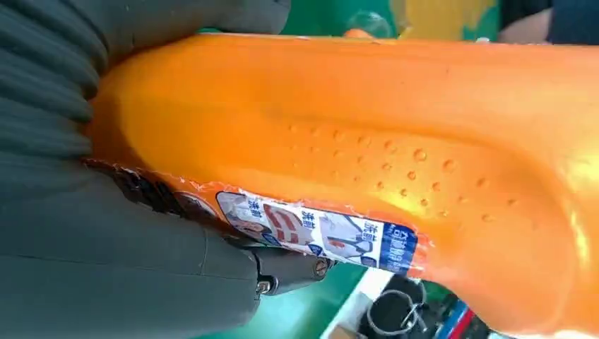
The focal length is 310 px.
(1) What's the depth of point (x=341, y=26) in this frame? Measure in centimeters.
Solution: 41.1 centimeters.
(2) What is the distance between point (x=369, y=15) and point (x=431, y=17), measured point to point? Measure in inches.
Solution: 7.6 inches.
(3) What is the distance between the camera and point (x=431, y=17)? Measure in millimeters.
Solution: 542 millimeters.
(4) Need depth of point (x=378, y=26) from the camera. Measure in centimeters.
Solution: 40.4 centimeters.
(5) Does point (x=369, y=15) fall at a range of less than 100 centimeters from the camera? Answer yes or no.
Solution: Yes.
